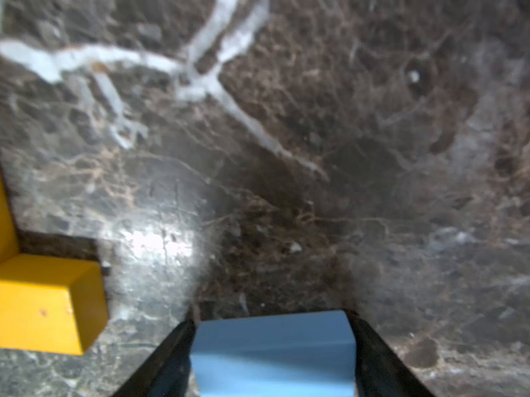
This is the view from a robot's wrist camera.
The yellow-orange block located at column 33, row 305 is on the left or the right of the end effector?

Left.

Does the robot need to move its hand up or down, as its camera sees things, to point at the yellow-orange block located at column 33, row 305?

Up.

